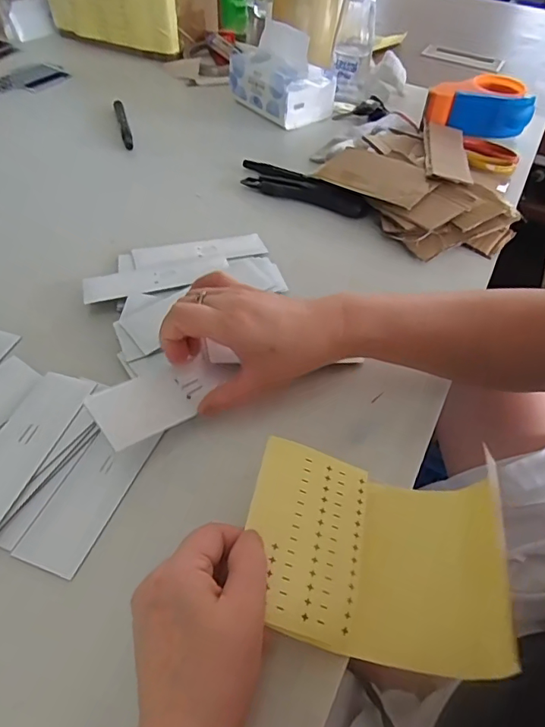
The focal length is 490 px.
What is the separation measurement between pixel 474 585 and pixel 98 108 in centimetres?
76.3

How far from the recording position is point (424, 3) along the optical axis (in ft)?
4.396

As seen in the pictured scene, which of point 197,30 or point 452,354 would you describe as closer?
point 452,354

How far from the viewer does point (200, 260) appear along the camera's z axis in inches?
20.05

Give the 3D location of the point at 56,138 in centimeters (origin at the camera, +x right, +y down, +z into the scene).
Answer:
(-28.6, -29.8, 66.1)

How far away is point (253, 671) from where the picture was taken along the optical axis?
0.228 metres

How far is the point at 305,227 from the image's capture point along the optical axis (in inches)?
22.80

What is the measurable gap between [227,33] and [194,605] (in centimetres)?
98.3

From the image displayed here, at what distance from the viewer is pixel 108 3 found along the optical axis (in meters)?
0.812

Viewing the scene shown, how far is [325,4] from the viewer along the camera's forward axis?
0.807 m

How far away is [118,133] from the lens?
67.9cm

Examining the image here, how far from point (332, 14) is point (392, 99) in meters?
0.171

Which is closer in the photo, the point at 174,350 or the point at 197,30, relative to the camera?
the point at 174,350

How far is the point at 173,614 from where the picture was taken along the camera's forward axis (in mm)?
226

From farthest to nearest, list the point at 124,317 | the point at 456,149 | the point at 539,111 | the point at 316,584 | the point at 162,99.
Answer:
1. the point at 539,111
2. the point at 162,99
3. the point at 456,149
4. the point at 124,317
5. the point at 316,584

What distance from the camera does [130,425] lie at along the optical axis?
1.088 feet

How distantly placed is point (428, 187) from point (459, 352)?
0.282 meters

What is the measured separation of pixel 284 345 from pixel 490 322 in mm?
156

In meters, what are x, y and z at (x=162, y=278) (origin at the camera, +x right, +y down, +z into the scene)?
(-0.104, -0.081, 0.467)

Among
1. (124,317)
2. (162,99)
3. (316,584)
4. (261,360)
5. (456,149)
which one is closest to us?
(316,584)

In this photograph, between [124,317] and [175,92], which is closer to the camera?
[124,317]

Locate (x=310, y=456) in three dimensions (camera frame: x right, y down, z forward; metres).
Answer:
(0.026, 0.064, 0.332)

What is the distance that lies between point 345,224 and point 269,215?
0.093 metres
